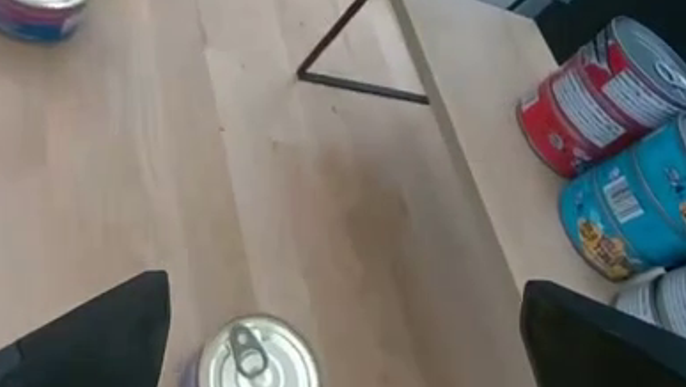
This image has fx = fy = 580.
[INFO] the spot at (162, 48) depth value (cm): 49.4
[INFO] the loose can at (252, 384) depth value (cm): 34.6
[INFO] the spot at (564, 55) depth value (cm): 144.7
